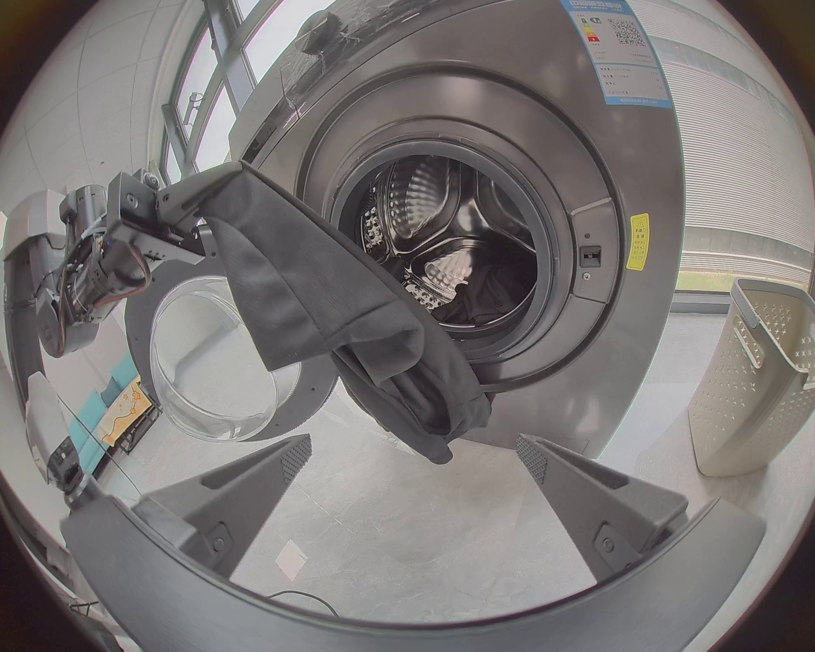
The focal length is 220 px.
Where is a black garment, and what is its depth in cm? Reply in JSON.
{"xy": [493, 290], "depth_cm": 37.6}
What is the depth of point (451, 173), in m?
0.427
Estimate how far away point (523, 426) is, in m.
0.378
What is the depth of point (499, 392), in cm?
34.8
